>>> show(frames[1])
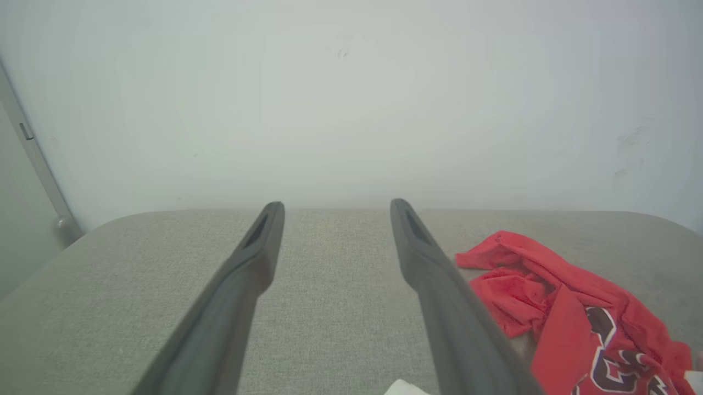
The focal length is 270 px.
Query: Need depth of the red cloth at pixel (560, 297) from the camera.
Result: 25 centimeters
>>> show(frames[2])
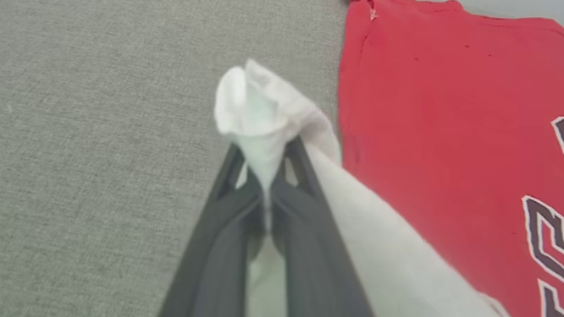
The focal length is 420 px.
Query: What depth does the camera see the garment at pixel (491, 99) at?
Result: 29 centimeters
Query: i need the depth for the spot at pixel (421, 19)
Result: 35 centimeters
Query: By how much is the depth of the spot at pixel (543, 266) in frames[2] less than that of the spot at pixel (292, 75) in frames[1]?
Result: 33 centimeters
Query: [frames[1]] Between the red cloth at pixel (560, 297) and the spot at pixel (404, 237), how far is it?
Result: 26 centimeters
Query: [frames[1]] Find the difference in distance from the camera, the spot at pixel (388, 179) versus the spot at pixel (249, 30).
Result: 15 centimeters
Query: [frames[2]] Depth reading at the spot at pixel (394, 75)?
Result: 28 centimeters
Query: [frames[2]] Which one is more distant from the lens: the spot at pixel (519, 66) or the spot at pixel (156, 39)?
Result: the spot at pixel (519, 66)
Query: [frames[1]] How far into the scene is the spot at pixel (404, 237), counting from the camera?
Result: 9 centimeters
